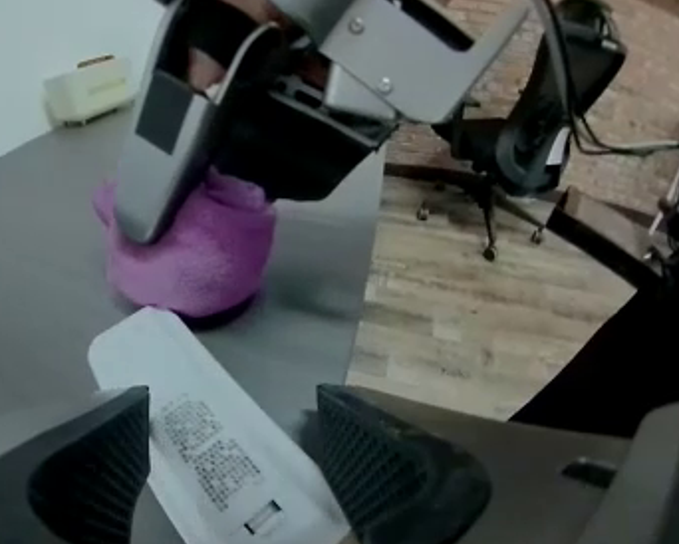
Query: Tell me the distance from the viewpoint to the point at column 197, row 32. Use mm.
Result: Its depth is about 88 millimetres.
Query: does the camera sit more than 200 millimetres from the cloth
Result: No.
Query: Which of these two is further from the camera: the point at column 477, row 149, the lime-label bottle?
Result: No lime-label bottle in view, so I can't say.
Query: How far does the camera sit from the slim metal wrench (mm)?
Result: There isn't a slim metal wrench in this view.
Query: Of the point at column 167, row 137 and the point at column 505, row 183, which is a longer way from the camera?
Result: It's the point at column 505, row 183.
